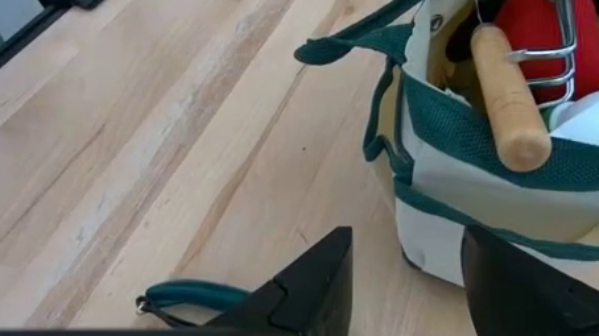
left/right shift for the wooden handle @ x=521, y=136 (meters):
0.038 to the right
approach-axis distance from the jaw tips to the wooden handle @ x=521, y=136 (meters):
0.030
